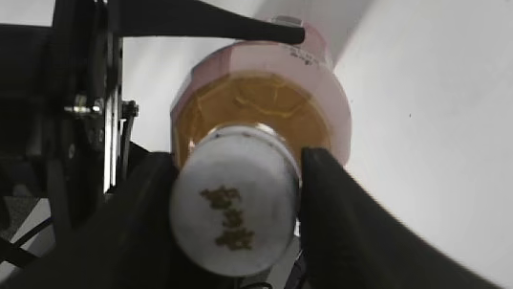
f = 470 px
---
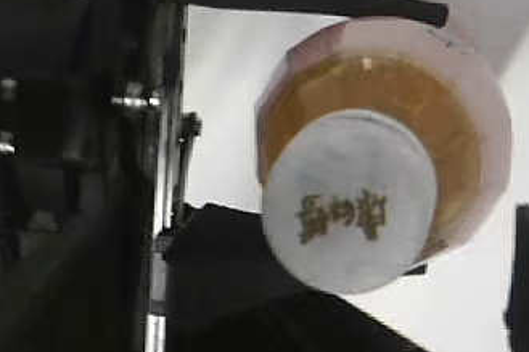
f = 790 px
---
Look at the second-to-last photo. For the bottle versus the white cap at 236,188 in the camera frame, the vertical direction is up.
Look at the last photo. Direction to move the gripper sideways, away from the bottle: left.
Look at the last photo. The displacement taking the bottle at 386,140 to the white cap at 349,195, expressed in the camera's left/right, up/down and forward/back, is 0.6 centimeters left, 0.9 centimeters down and 0.4 centimeters back.
